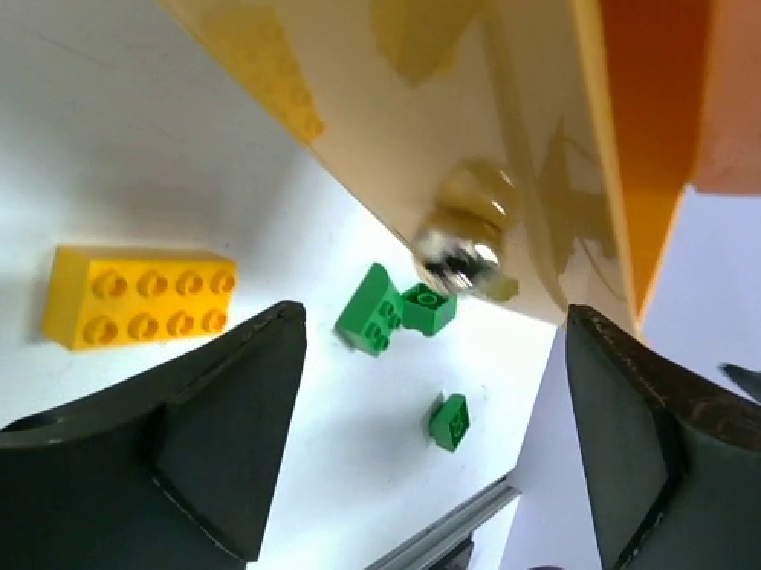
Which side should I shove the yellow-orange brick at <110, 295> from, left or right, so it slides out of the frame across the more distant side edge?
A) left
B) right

A) left

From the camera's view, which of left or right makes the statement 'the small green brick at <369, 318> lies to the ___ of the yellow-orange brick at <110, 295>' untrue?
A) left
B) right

A) left

